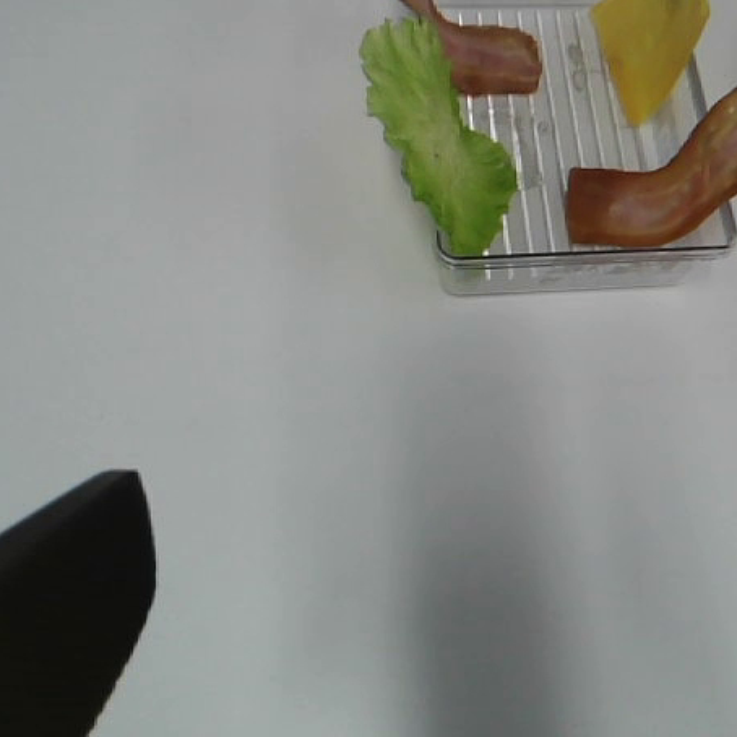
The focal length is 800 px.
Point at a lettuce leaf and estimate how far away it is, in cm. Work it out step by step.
Pixel: (461, 172)
Endpoints: (374, 28), (496, 235)
Span in pixels = sqrt((496 - 374)^2 + (235 - 28)^2) = 240 px
Physical span: about 10.8 cm
Distance from the camera = focal length * physical span / span in pixels = 800 * 10.8 / 240 = 36.0 cm
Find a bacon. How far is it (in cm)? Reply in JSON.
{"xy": [616, 208], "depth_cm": 39.9}
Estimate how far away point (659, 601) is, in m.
0.336
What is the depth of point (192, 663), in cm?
31.1
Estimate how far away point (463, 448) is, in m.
0.353
